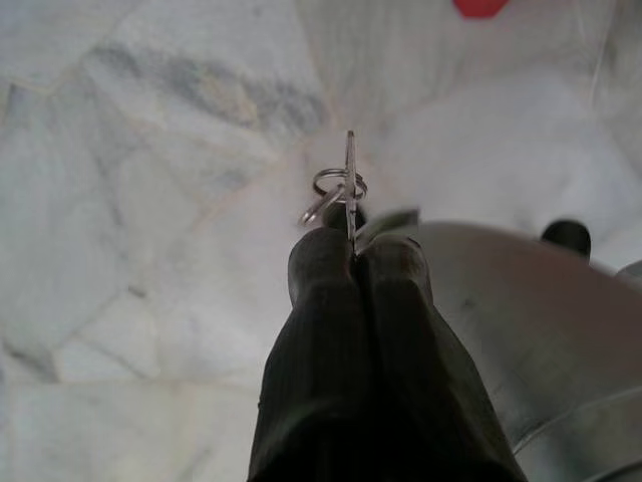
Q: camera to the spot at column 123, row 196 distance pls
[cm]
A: about 64.8cm
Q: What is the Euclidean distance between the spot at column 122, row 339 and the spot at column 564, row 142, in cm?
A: about 75.7cm
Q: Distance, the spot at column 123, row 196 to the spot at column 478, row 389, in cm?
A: about 68.6cm
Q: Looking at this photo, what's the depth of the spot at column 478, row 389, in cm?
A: about 6.3cm
